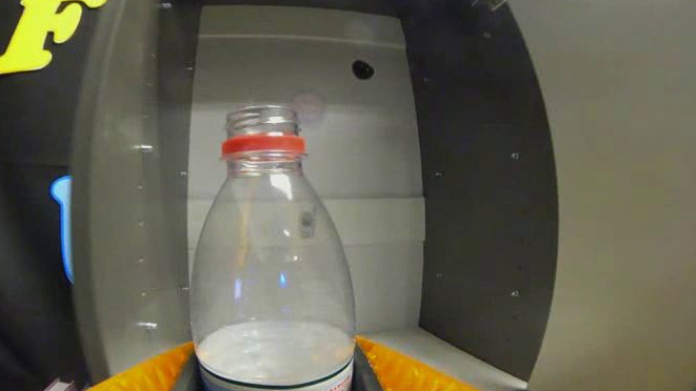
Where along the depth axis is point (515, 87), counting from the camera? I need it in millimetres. 312 mm.
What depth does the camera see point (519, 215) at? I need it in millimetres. 322 mm.
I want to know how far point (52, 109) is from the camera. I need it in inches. 18.7 in.
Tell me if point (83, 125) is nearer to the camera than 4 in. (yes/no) No.
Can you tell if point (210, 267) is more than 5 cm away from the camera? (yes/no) Yes.
